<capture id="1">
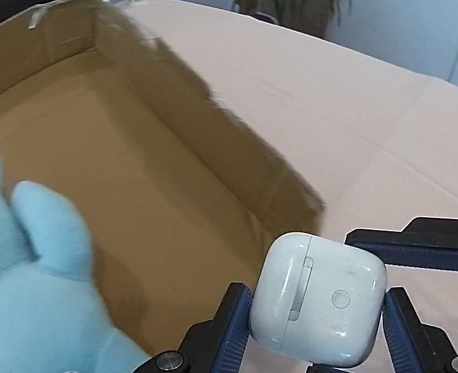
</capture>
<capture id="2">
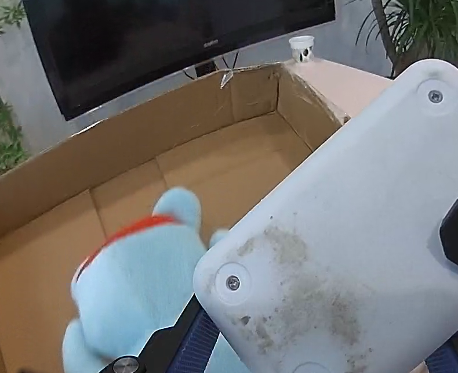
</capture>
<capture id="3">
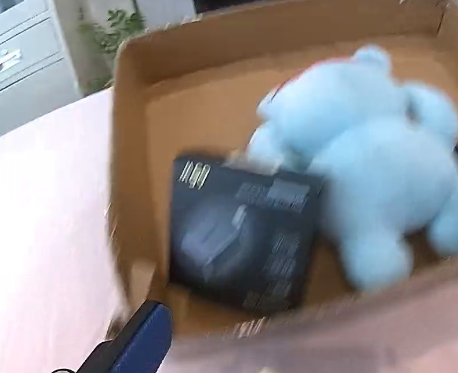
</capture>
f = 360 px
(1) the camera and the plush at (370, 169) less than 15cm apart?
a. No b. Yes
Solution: a. No
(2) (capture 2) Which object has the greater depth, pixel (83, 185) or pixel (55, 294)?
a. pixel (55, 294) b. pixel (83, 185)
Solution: b. pixel (83, 185)
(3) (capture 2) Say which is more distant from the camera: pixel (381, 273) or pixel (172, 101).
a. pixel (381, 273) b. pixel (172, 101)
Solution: b. pixel (172, 101)
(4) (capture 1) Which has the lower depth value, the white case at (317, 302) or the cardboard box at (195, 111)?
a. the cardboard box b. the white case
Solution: b. the white case
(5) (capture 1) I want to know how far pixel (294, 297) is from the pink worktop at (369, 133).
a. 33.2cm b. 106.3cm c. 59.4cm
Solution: a. 33.2cm
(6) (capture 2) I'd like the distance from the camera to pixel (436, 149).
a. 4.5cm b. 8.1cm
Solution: b. 8.1cm
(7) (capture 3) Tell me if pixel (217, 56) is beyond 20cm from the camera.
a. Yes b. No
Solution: a. Yes
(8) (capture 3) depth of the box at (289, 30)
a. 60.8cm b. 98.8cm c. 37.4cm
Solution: c. 37.4cm
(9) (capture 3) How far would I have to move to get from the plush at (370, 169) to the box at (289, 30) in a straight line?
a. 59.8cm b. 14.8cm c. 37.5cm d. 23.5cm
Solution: d. 23.5cm
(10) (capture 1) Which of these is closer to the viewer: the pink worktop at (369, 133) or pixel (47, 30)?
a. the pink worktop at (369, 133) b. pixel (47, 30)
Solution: b. pixel (47, 30)
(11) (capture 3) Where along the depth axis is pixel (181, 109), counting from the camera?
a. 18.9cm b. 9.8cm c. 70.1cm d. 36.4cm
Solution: d. 36.4cm
